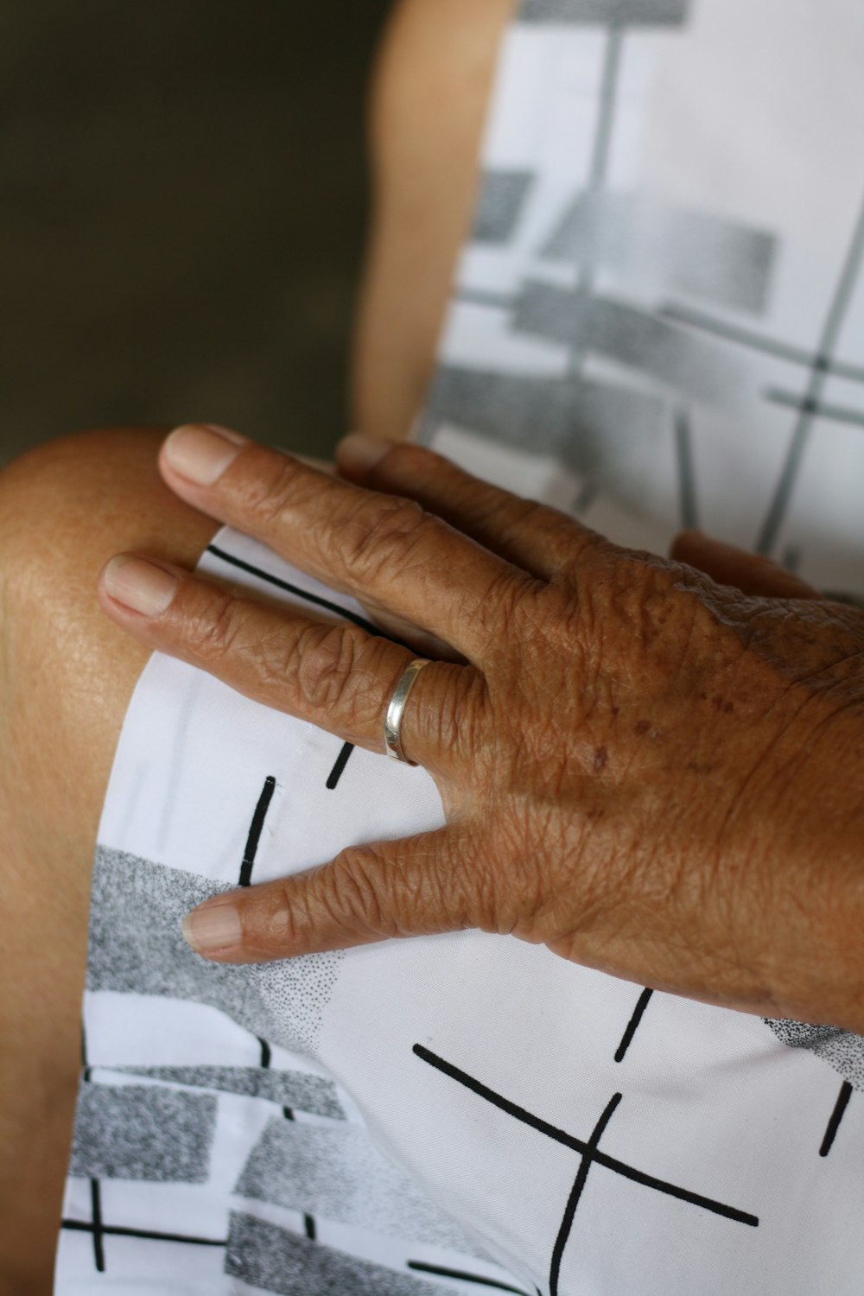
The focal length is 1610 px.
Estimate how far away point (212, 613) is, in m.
0.319
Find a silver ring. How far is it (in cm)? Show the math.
Pixel: (399, 710)
Edge pixels: (390, 757), (415, 657)
Apparent size = sqrt((415 - 390)^2 + (757 - 657)^2) = 103 px
Physical size: about 2.0 cm
Distance = focal length * physical size / apparent size = 1610 * 2.0 / 103 = 31.3 cm
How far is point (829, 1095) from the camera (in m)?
0.302
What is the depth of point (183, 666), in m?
0.325
